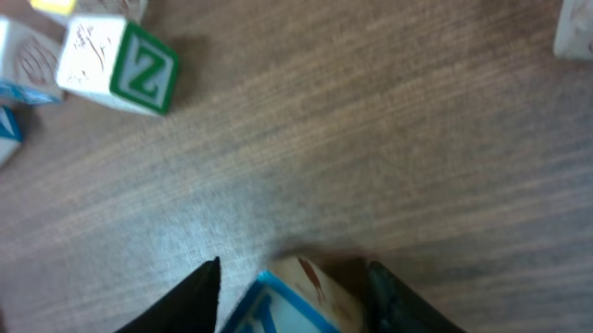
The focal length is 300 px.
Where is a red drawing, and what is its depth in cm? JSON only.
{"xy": [35, 61], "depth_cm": 15.0}
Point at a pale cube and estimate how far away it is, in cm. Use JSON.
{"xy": [295, 302], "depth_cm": 7.5}
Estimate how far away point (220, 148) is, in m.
0.128
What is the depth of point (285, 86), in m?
0.122
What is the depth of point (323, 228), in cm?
10.8
